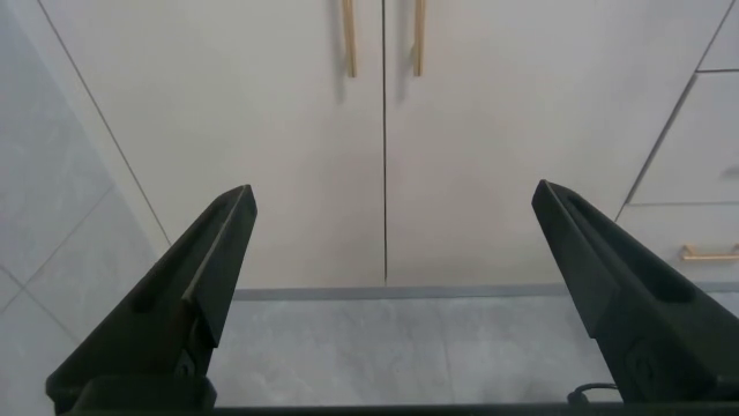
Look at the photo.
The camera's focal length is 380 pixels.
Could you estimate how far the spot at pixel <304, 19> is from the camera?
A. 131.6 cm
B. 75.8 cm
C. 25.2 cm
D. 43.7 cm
D

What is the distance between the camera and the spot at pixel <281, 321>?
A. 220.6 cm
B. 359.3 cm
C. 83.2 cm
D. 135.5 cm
C

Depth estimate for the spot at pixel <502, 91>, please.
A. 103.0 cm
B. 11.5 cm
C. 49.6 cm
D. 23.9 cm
C

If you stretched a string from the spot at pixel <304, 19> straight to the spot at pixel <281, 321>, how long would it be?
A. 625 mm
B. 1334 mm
A

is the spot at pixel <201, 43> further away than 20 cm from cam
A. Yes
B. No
A

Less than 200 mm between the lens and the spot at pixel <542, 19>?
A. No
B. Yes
A

